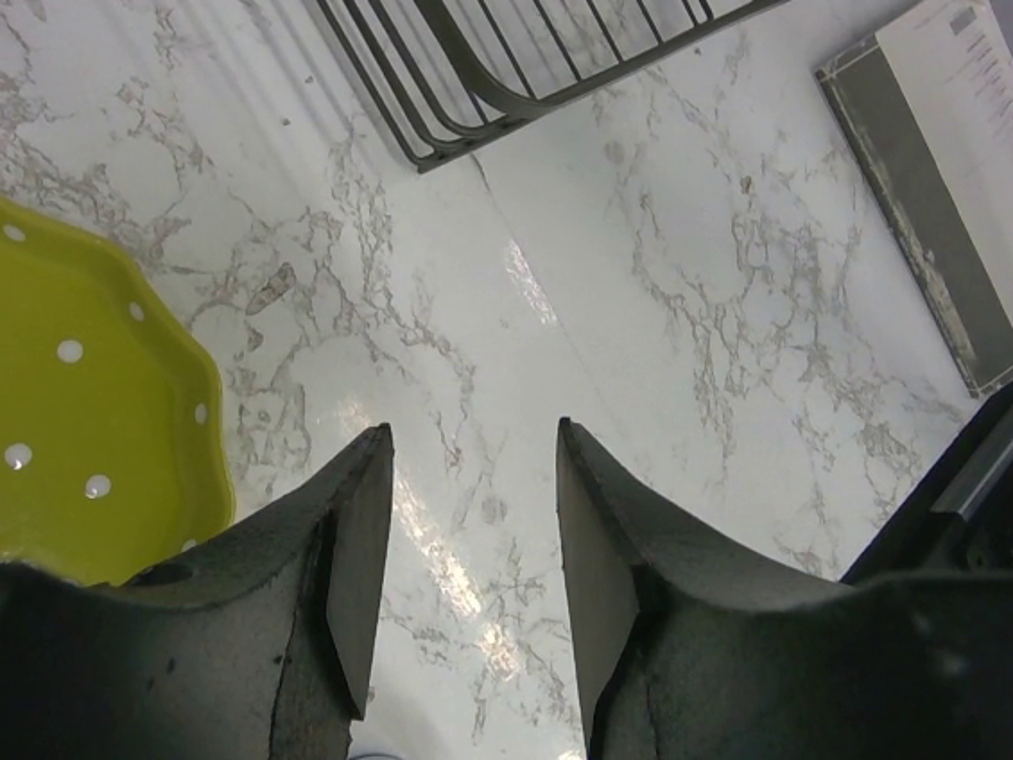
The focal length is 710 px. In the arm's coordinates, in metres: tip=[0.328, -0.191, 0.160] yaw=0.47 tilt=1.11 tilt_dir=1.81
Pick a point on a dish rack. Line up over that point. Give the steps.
Dish rack: at (467, 54)
Spot straight below the gripper: (320, 460)
Error right in the picture: about 0.012 m
Error up in the picture: about 0.112 m
Picture right, in the arm's axes = (cos(yaw), sin(yaw)) = (cos(0.47), sin(0.47)) = (0.892, 0.453)
Picture up, in the arm's axes = (-sin(yaw), cos(yaw)) = (-0.453, 0.892)
Move = error right * picture right + error up * picture up = 0.012 * (0.892, 0.453) + 0.112 * (-0.453, 0.892) = (-0.040, 0.105) m
New position = tip + move = (0.328, -0.191) + (-0.040, 0.105) = (0.288, -0.086) m
Distance to move = sqrt((-0.040)^2 + 0.105^2) = 0.112 m
Lined up to begin with (within 0.02 m)? 0.112 >= 0.02, so no
